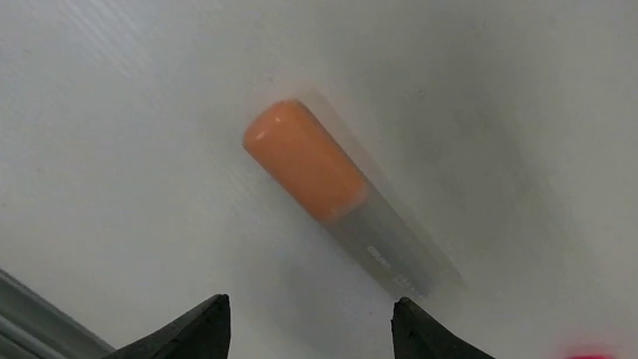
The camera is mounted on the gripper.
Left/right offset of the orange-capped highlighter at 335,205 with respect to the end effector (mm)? Should be 8 millimeters to the right.
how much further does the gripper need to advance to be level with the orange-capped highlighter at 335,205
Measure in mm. 36 millimeters ahead.
